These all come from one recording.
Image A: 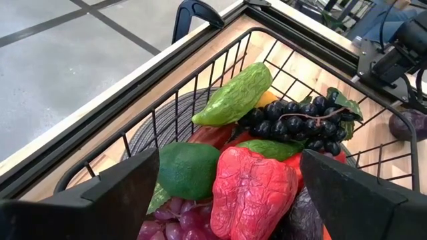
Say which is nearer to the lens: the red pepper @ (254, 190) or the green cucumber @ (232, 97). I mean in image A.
It's the red pepper.

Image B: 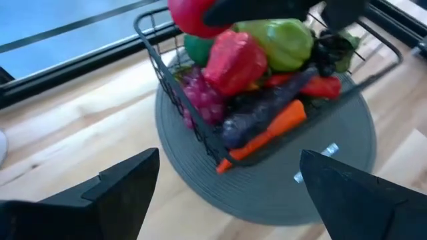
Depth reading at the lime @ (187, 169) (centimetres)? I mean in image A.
Somewhere near 16.8 cm.

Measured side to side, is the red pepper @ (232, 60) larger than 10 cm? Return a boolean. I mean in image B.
false

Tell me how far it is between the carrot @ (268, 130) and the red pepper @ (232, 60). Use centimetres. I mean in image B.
~9.7 cm

